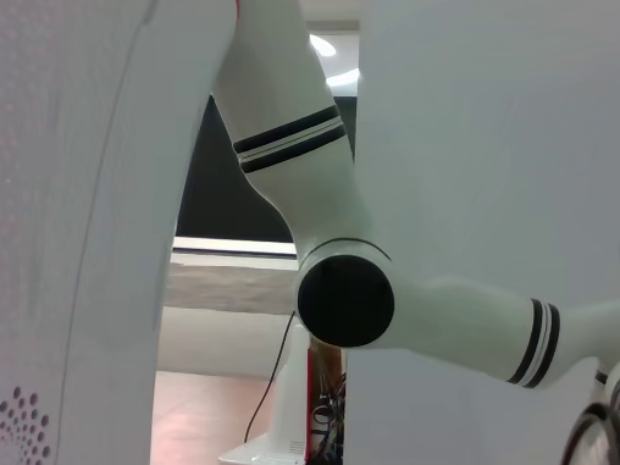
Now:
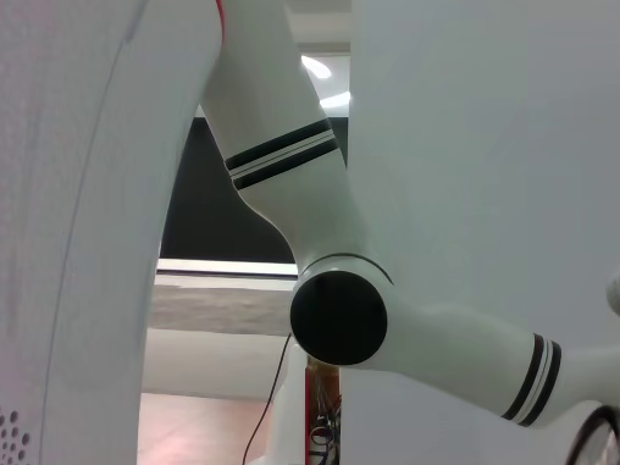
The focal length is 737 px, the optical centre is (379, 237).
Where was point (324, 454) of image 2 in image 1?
[325, 433]
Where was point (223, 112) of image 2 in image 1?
[235, 97]
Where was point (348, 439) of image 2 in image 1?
[351, 424]
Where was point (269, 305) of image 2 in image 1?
[271, 284]
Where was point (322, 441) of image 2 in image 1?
[324, 420]
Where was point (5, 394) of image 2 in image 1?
[25, 377]
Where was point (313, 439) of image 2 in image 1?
[315, 418]
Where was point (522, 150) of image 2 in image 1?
[531, 135]
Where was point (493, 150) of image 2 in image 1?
[502, 134]
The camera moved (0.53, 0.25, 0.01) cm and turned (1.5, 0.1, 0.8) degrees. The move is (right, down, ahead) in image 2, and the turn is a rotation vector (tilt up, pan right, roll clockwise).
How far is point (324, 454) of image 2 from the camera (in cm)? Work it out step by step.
In image 1: (325, 433)
Lens distortion: small
Without the rotation = (325, 433) rotated by (-1.5, -0.1, -0.8) degrees = (326, 455)
Parallax in x = 326 - 324 = 2 px, too small to triangulate
Depth ≈ 167.5 cm
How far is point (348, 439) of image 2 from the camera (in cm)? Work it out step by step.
In image 1: (351, 424)
Lens distortion: small
Without the rotation = (351, 424) rotated by (-1.5, -0.1, -0.8) degrees = (352, 445)
Parallax in y = 445 - 439 = 6 px, too small to triangulate
Depth ≈ 74.6 cm
